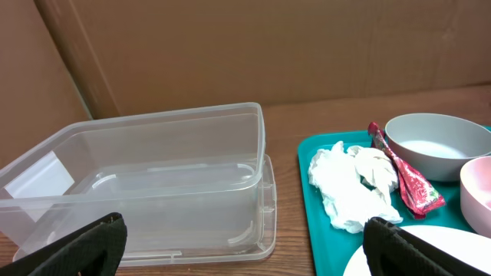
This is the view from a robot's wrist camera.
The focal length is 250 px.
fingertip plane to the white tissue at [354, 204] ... 14.9 cm
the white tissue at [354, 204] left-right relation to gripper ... right
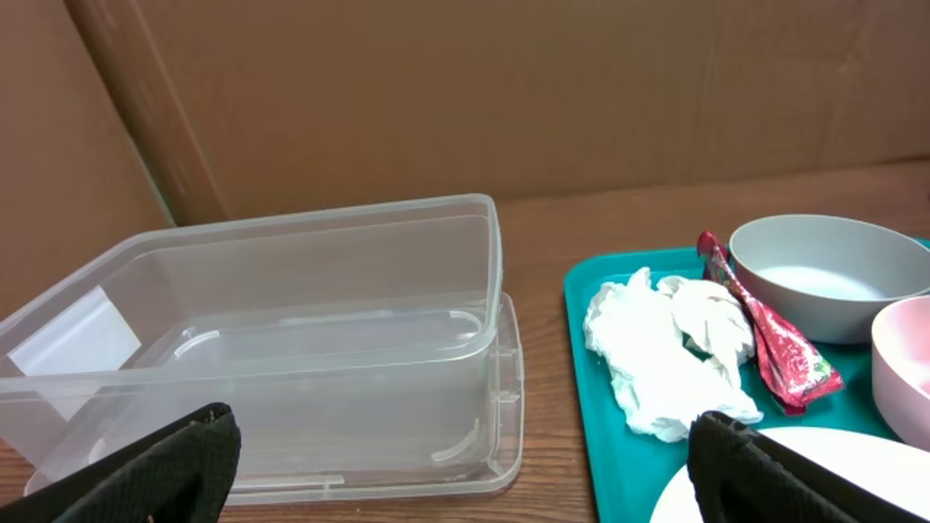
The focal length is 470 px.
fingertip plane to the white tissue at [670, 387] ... 14.9 cm
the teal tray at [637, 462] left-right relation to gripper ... right
